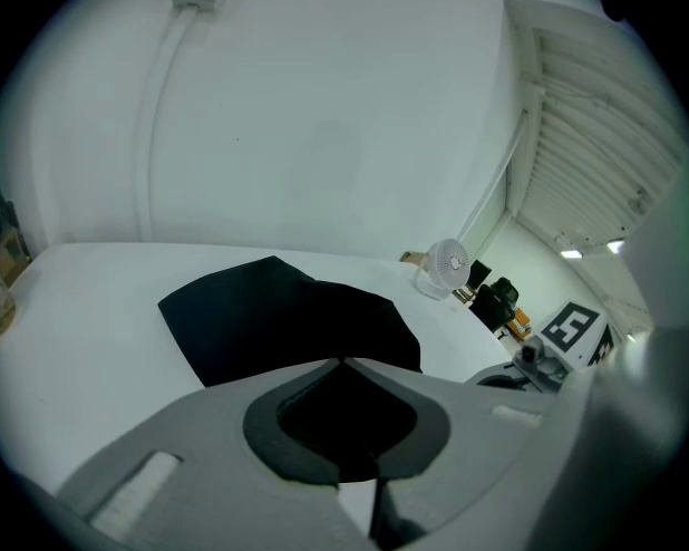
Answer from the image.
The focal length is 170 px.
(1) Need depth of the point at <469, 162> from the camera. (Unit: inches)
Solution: 29.2 inches
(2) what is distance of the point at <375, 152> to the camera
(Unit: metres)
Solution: 0.429 metres
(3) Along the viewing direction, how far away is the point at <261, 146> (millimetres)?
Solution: 278 millimetres
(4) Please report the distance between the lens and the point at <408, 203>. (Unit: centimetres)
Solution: 67.7 centimetres
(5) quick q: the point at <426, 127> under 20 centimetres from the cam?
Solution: No
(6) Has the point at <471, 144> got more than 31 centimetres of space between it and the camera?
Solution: Yes
